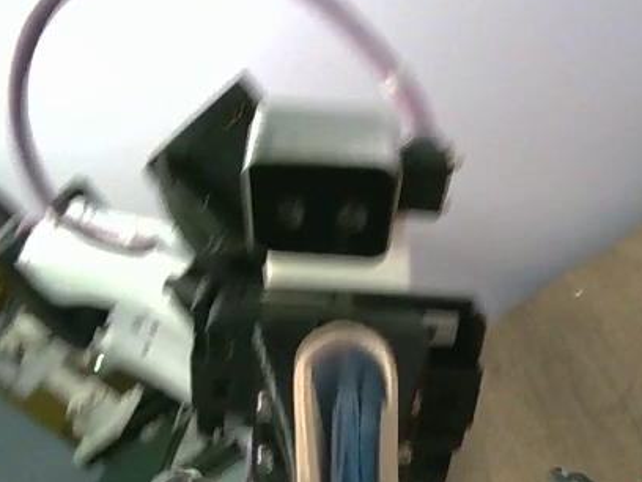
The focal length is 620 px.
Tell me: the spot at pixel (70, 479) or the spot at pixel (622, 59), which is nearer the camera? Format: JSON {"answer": "spot at pixel (622, 59)"}
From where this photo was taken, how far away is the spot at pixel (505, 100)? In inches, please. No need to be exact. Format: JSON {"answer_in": 28}
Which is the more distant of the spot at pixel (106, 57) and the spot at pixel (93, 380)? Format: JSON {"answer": "spot at pixel (93, 380)"}
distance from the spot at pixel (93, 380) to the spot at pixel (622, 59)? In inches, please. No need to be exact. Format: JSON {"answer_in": 49}
